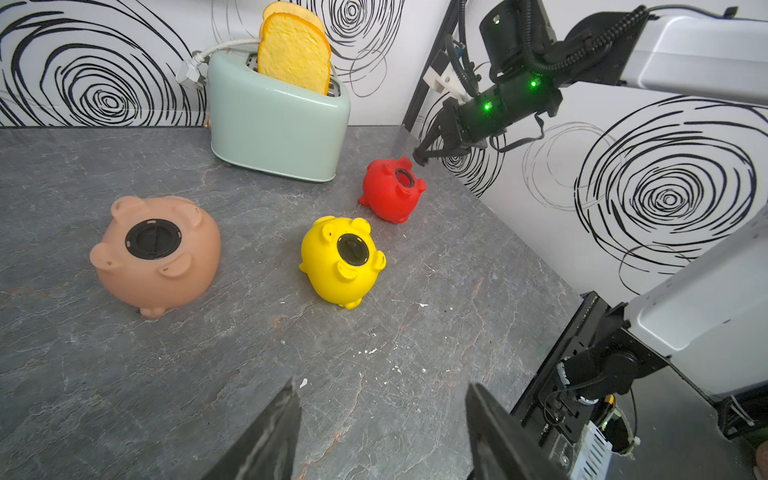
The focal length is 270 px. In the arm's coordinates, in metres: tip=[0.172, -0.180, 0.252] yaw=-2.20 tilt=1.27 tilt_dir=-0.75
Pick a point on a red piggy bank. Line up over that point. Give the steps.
Red piggy bank: pixel (393, 189)
Where the gripper would land: (292, 477)
Gap right in the picture ≈ 0.087 m
Gap up in the picture ≈ 0.380 m
Picture right, in the arm's axes = (cos(yaw), sin(yaw)) = (cos(-2.20), sin(-2.20)) = (-0.589, -0.808)
Picture up, in the arm's axes = (-sin(yaw), cos(yaw)) = (0.808, -0.589)
Move = gap right × picture right + gap up × picture up = 0.087 × (-0.589, -0.808) + 0.380 × (0.808, -0.589) = (0.256, -0.294) m
New position = tip + move = (0.172, -0.180) + (0.256, -0.294) = (0.428, -0.474) m
Distance to move = √(0.256² + (-0.294)²) = 0.390 m
Lined up already (within 0.02 m)? 0.390 ≥ 0.02, so no
